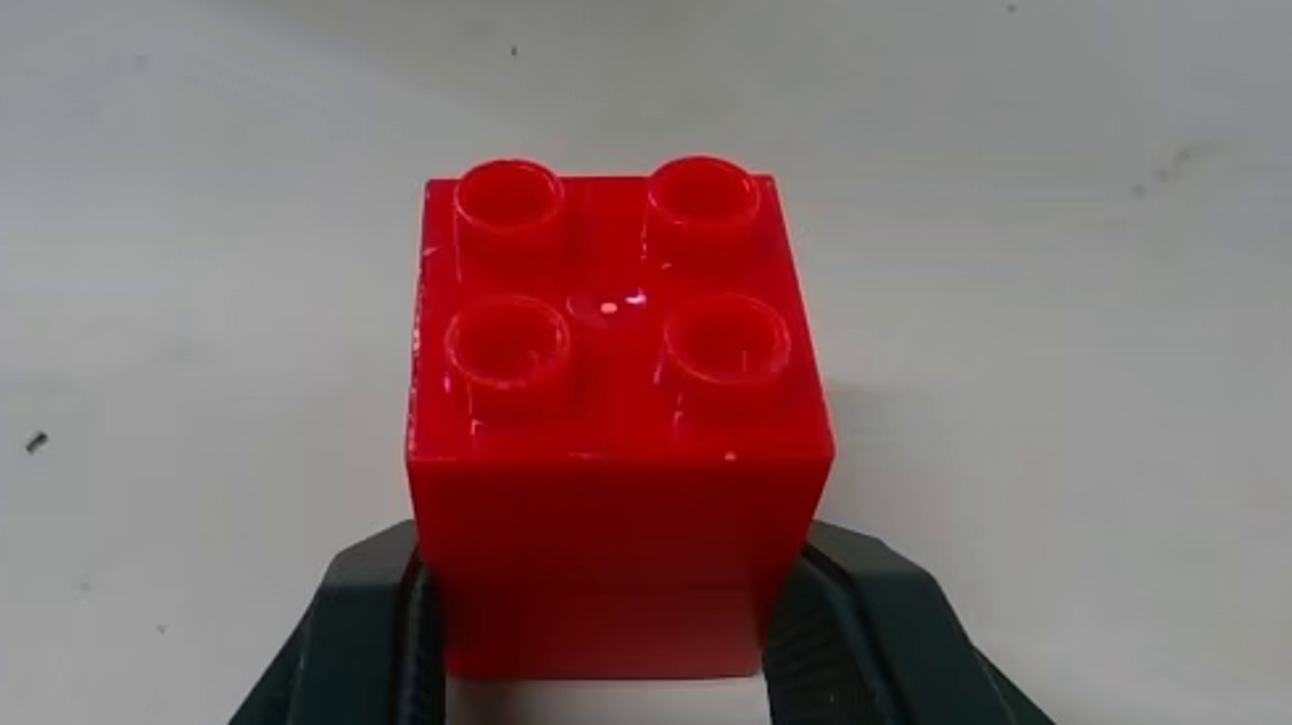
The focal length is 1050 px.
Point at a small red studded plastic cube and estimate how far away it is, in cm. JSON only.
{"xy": [623, 449], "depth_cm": 7.2}
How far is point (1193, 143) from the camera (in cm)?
13.3
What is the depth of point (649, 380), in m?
0.076
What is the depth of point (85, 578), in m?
0.104
